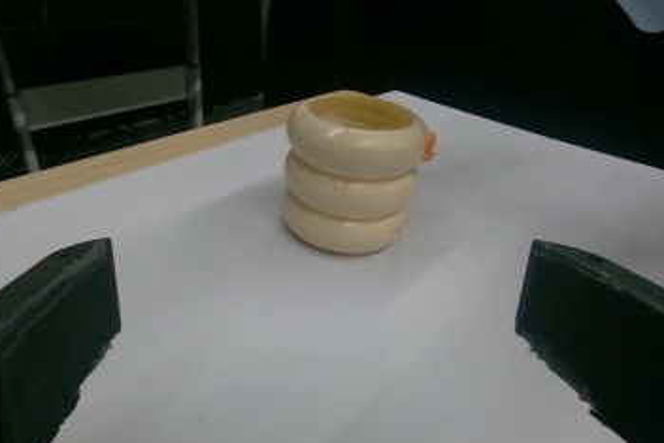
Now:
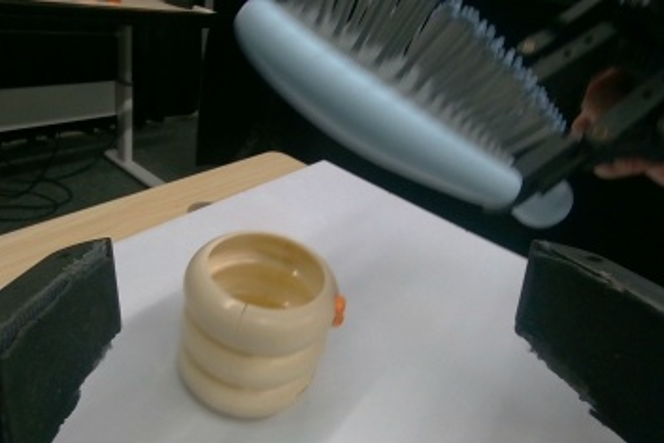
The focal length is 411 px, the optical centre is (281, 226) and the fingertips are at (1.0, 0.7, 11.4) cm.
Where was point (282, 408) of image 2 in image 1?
[379, 246]
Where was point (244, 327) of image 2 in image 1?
[346, 148]
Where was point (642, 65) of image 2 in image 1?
out of view
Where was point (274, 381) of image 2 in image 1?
[373, 212]
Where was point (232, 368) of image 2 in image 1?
[336, 196]
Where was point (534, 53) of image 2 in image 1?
out of view
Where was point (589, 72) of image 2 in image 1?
out of view
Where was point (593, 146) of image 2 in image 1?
out of view
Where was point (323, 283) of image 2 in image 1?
[413, 120]
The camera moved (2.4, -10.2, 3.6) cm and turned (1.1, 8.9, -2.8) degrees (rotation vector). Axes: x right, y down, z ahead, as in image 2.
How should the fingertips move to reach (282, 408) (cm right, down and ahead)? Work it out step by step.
In image 1: (379, 246)
Lens distortion: small
With the camera's turn undone = (379, 246) rotated by (-1.1, -8.9, 2.8) degrees = (312, 256)
Disparity in y = 256 - 408 = -152 px
Pixels from centre = 256 - 226 = 30 px
Depth = (focal length * move down - pixels from centre * move ahead) / disparity = (411 * (-10.2) - 30 * 3.6) / (-152) = (-4192.2 - 108) / (-152) = -4300.2 / (-152) = 28.3 cm
Right of the camera = (x - centre x) * depth / focal length = (282 - 281) * 28.3 / 411 = 0.1 cm
Down from the camera = (y - centre y) * depth / focal length = (408 - 226) * 28.3 / 411 = 12.5 cm
Offset = (right, down, depth) - fingertips = (0.1, 12.5, 28.3) - (1.0, 0.7, 11.4) = (-0.9, 11.8, 16.9) cm
If I closed now, would that point be between the fingertips? no
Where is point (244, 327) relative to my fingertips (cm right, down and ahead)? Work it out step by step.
In image 1: (346, 148)
Lens distortion: small
With the camera's turn undone = (346, 148) rotated by (-1.1, -8.9, 2.8) degrees = (285, 159)
Disparity in y = 159 - 327 = -168 px
Pixels from centre = 159 - 226 = -67 px
Depth = (focal length * move down - pixels from centre * move ahead) / disparity = (411 * (-10.2) - (-67) * 3.6) / (-168) = (-4192.2 - (-241.2)) / (-168) = -3951 / (-168) = 23.5 cm
Right of the camera = (x - centre x) * depth / focal length = (244 - 281) * 23.5 / 411 = -2.1 cm
Down from the camera = (y - centre y) * depth / focal length = (327 - 226) * 23.5 / 411 = 5.8 cm
Offset = (right, down, depth) - fingertips = (-2.1, 5.8, 23.5) - (1.0, 0.7, 11.4) = (-3.1, 5.1, 12.1) cm
If I closed now, would that point be between the fingertips? no
